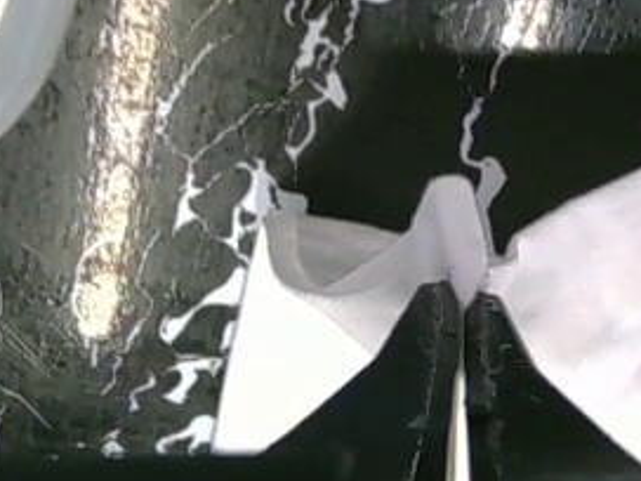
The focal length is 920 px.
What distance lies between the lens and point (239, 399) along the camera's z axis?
0.882 ft

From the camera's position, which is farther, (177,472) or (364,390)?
(364,390)

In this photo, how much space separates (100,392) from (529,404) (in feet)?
0.64

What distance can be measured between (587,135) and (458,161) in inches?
1.38

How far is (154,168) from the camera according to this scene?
0.793 ft

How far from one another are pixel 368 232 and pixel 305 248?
0.83 inches

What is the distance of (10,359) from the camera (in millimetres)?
266

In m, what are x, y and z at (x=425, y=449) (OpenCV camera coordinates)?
(0.010, 0.019, 0.084)

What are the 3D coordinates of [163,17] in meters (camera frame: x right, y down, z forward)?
(-0.037, -0.053, 0.226)

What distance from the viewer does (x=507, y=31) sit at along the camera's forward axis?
224 millimetres

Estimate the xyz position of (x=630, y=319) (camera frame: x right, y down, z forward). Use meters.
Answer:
(0.087, 0.022, 0.250)

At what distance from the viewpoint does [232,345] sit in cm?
26.2

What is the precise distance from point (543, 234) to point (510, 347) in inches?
5.35

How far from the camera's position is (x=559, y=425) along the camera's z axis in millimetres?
88

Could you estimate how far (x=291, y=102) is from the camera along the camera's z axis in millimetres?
233

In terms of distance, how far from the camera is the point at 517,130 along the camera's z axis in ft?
0.77

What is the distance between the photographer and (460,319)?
129mm

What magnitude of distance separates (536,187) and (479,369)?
14.3 cm

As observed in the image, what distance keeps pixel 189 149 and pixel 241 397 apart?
7.4cm
